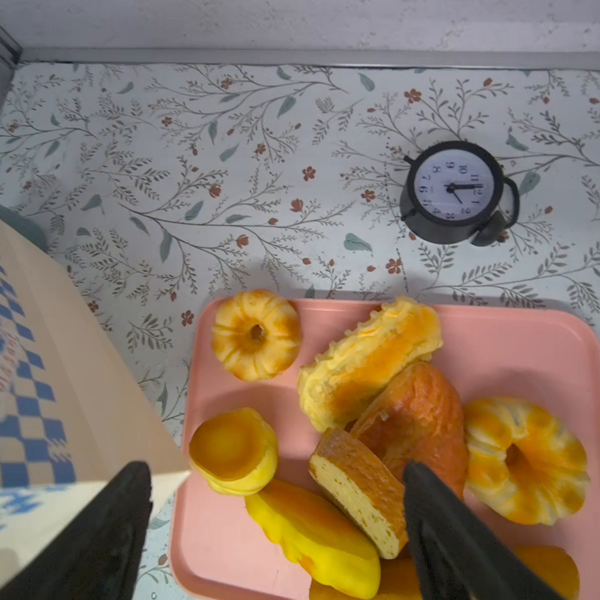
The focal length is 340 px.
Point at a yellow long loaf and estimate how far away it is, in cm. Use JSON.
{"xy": [399, 337], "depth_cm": 29.3}
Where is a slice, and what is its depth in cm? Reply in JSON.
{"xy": [346, 469], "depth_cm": 23.0}
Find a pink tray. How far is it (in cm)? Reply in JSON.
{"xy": [527, 354], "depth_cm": 31.1}
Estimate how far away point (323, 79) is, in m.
0.423
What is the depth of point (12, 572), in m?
0.152
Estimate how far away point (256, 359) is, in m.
0.311
